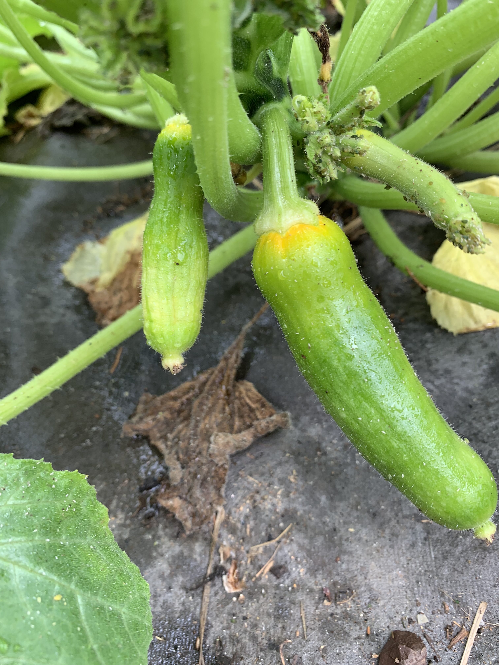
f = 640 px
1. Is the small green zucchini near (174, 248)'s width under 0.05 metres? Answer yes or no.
Yes.
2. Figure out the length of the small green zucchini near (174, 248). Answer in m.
0.095
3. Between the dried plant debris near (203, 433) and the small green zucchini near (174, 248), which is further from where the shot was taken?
dried plant debris
